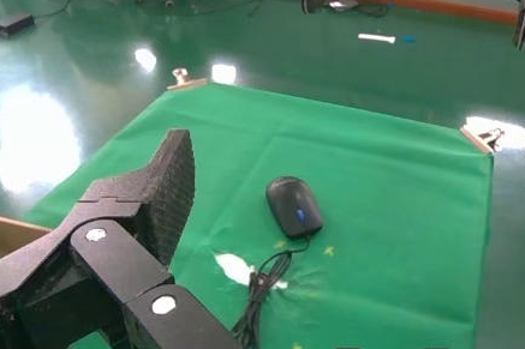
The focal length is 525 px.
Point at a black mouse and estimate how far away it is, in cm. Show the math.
Pixel: (296, 205)
Endpoints: (283, 177), (305, 237)
Span in pixels = sqrt((305 - 283)^2 + (237 - 177)^2) = 64 px
Real span ≈ 8.4 cm
Distance from the camera = focal length * real span / span in pixels = 525 * 8.4 / 64 = 68.9 cm
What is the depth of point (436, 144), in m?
0.846
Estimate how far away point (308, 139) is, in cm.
84.3
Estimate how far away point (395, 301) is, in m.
0.601
